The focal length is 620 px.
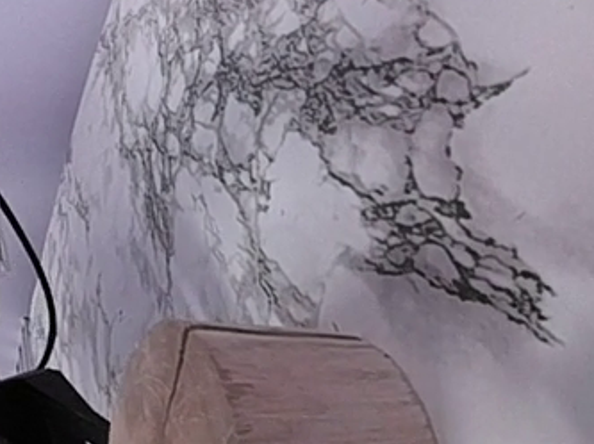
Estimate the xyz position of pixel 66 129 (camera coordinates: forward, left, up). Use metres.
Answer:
(0.627, 0.248, 0.099)

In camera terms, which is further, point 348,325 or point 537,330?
point 348,325

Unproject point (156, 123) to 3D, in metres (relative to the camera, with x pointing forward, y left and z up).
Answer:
(0.344, 0.081, 0.056)

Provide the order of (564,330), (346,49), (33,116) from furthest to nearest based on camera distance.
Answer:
(33,116)
(346,49)
(564,330)

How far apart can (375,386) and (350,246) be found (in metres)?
0.047

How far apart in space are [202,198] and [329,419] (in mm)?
160

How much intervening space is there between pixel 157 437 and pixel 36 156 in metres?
0.560

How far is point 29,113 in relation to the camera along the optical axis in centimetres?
60.3

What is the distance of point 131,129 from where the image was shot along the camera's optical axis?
386mm

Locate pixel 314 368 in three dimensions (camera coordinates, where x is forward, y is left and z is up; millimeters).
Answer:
(131, -4, -32)

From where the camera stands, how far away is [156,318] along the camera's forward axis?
11.56 inches

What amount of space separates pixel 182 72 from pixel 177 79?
1.0 centimetres

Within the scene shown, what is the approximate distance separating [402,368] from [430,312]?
16 millimetres

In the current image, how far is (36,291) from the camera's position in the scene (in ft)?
2.103

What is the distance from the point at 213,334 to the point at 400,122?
7.4cm

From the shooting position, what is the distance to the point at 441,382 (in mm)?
133

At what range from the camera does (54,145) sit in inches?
24.75

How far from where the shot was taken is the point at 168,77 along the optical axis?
13.34 inches

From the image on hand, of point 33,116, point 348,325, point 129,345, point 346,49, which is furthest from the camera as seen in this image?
point 33,116

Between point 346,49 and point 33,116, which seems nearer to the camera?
point 346,49

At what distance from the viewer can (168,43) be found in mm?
354

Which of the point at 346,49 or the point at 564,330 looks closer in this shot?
the point at 564,330

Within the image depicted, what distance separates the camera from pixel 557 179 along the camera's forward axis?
11.6 cm
